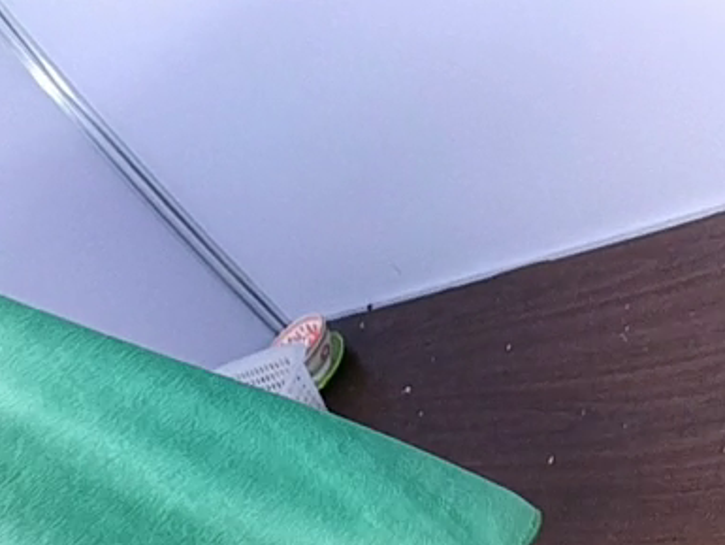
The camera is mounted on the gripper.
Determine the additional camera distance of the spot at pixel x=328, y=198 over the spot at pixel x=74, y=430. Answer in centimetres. approx. 75.0 centimeters
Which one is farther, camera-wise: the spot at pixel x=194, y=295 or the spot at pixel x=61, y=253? the spot at pixel x=194, y=295
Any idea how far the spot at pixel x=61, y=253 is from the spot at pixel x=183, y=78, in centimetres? approx. 32.5 centimeters
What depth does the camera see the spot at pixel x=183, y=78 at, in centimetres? approx. 85.2 centimeters
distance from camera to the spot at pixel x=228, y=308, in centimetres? approx. 111.1 centimeters
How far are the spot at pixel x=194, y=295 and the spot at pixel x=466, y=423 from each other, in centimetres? approx. 59.1 centimeters
